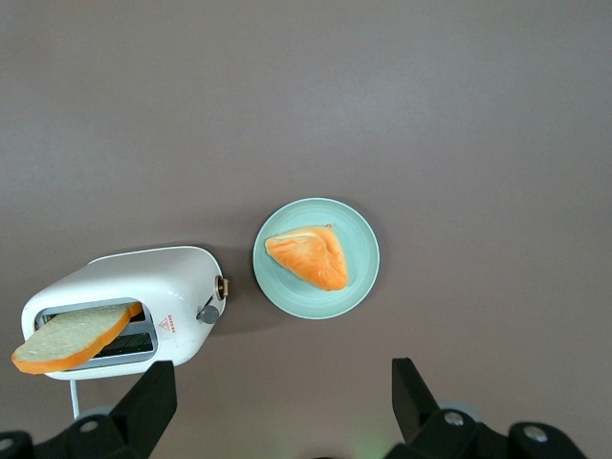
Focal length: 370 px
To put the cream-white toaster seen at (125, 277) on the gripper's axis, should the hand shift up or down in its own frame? down
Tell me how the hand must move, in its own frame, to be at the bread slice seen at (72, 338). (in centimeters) left by 26.2 cm, down by 10.3 cm, forward by 24.7 cm
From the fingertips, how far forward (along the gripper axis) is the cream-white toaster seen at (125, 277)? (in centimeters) 30.5 cm
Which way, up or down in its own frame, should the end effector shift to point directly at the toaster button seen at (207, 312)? down
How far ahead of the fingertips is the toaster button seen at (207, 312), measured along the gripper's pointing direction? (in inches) 12.0 in
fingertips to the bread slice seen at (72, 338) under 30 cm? nope
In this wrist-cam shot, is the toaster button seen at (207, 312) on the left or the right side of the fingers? left
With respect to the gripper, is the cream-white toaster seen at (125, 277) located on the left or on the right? left
